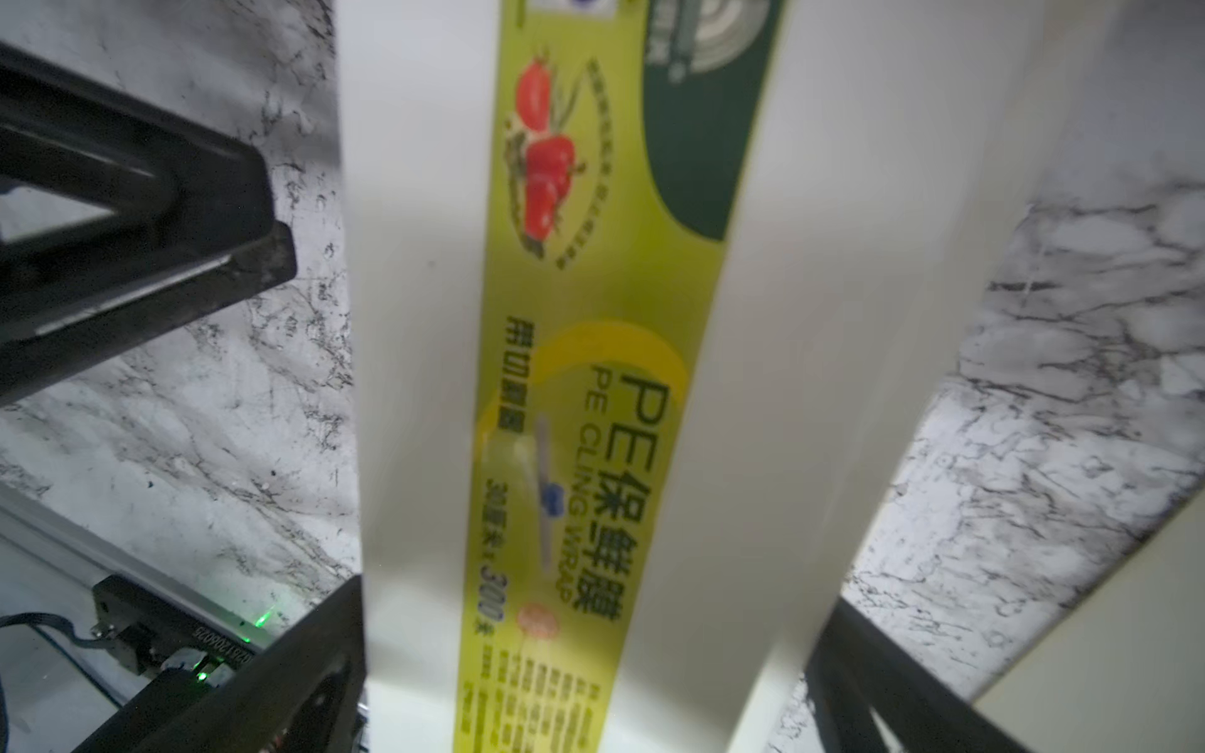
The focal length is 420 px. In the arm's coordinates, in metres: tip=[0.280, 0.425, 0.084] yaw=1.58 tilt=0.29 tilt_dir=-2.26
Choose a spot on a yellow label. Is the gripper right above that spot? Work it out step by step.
Yellow label: pixel (587, 403)
Spot straight below the gripper: (591, 609)
Offset right in the picture: about 0.003 m
Offset up in the picture: about 0.054 m
Picture right, in the arm's axes = (cos(yaw), sin(yaw)) = (cos(1.58), sin(1.58)) = (-0.009, 1.000)
Picture up, in the arm's axes = (-sin(yaw), cos(yaw)) = (-1.000, -0.009)
Move = offset right * picture right + offset up * picture up = 0.003 * (-0.009, 1.000) + 0.054 * (-1.000, -0.009) = (-0.054, 0.003) m
Target = tip + move = (0.280, 0.425) + (-0.054, 0.003) = (0.226, 0.428) m
Distance to move = sqrt((-0.054)^2 + 0.003^2) = 0.054 m
Lined up (within 0.02 m)? 0.054 >= 0.02, so no
